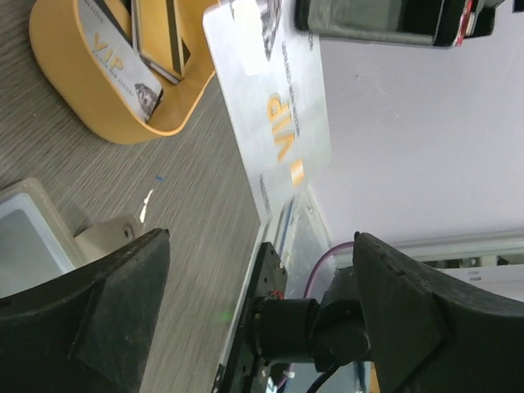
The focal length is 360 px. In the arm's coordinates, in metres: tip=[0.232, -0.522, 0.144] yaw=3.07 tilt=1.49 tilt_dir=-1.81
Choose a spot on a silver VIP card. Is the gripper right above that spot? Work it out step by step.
Silver VIP card: pixel (264, 53)
Where the gripper would land: (58, 274)
Offset right in the image ≈ -0.049 m (as if seen from straight overhead; perspective puts the point's pixel right of the landing spot)
Offset up in the image ≈ 0.045 m
Image right, in the arm's axes = (cos(yaw), sin(yaw)) = (cos(3.07), sin(3.07)) = (-0.997, 0.072)
Image up, in the arm's axes = (-sin(yaw), cos(yaw)) = (-0.072, -0.997)
Move = offset right · image right + offset up · image up = -0.049 · (-0.997, 0.072) + 0.045 · (-0.072, -0.997) = (0.046, -0.048) m
New position = tip + move = (0.232, -0.522) + (0.046, -0.048) = (0.278, -0.570) m
Distance to move = √(0.046² + (-0.048)²) = 0.066 m
Lined up (within 0.02 m)? 0.066 ≥ 0.02, so no
